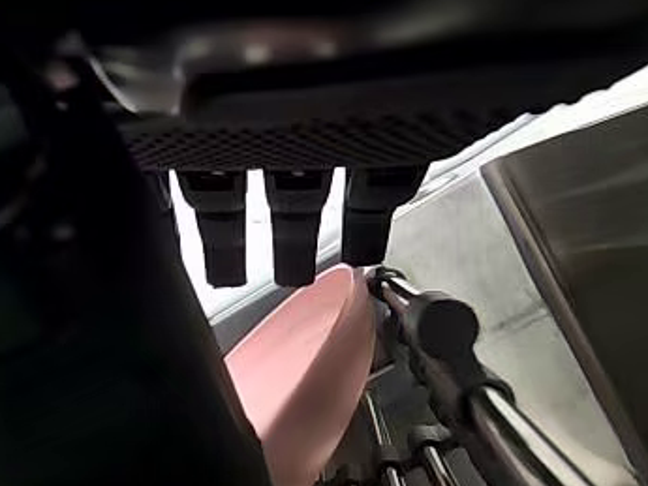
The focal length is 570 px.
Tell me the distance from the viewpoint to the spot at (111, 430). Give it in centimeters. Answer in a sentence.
The distance from the camera to the spot at (111, 430) is 4.9 centimeters.
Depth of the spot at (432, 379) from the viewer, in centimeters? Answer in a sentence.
The camera is separated from the spot at (432, 379) by 9.2 centimeters.
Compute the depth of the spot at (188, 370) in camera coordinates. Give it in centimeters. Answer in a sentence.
The estimated depth of the spot at (188, 370) from the camera is 5.4 centimeters.
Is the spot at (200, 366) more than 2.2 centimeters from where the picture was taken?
yes
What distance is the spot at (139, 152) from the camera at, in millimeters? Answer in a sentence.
In this image, the depth of the spot at (139, 152) is roughly 74 millimeters.
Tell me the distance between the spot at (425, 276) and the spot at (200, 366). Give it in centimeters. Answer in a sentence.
The distance of the spot at (425, 276) from the spot at (200, 366) is about 24.0 centimeters.
